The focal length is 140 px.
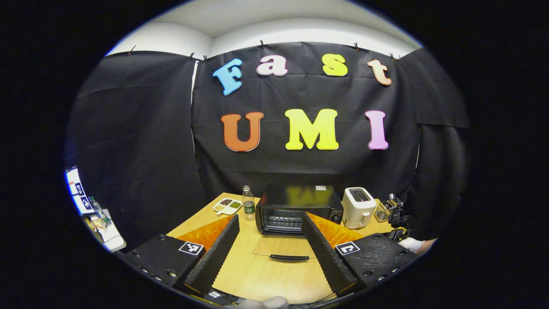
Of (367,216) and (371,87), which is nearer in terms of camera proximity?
(367,216)

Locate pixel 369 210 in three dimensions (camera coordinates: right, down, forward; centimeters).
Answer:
(39.9, 24.7, 41.6)

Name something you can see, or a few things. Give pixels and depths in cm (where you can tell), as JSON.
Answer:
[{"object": "water bottle", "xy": [247, 203]}, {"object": "white toaster", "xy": [359, 207], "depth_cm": 43.4}, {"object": "white divided dish", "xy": [226, 205], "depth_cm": 70.2}, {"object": "black electric oven", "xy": [299, 207], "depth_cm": 44.1}]

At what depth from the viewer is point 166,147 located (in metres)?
0.711

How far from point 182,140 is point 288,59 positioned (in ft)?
3.320

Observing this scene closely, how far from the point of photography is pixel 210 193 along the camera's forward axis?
1011 mm

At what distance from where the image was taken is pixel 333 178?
0.801 meters

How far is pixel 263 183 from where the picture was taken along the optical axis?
0.895m

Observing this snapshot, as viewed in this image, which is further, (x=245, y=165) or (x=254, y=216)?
(x=245, y=165)

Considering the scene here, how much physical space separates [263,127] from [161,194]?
883mm

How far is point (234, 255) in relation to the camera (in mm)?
381

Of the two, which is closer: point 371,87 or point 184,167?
point 371,87

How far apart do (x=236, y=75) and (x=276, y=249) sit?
1.209 m

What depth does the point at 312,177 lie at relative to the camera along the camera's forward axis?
0.827m

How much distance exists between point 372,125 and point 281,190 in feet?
2.378

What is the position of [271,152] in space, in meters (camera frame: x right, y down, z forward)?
(-0.007, -0.032, 0.875)

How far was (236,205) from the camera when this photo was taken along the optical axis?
0.714 metres

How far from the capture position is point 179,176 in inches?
31.74
